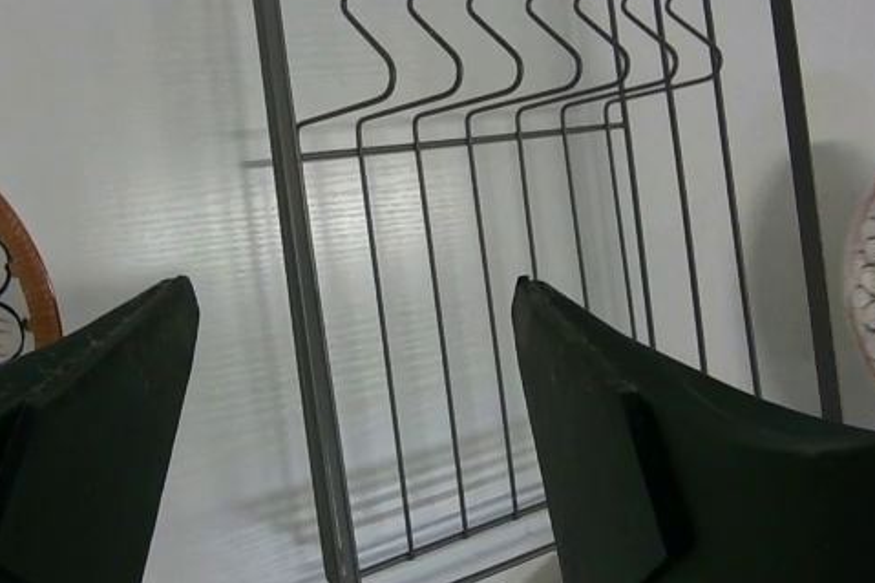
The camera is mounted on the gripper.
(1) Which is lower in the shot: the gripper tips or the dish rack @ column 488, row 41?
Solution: The gripper tips.
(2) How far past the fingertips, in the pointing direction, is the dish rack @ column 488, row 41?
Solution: 239 mm.
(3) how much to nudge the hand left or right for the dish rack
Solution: Right: 67 mm.
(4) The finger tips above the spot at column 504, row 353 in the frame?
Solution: Yes.
